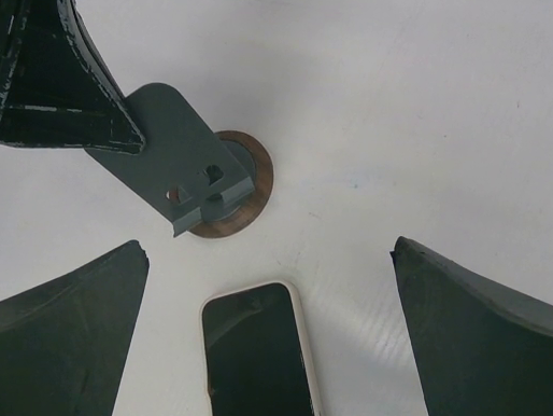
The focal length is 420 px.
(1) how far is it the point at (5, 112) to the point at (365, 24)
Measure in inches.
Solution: The 3D distance between the point at (5, 112) and the point at (365, 24) comes to 11.0 inches.
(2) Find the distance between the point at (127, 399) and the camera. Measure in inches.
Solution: In this image, the depth of the point at (127, 399) is roughly 12.3 inches.
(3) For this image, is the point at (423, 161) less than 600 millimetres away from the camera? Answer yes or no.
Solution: yes
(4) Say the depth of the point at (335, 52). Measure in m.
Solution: From the lens, the point at (335, 52) is about 0.354 metres away.
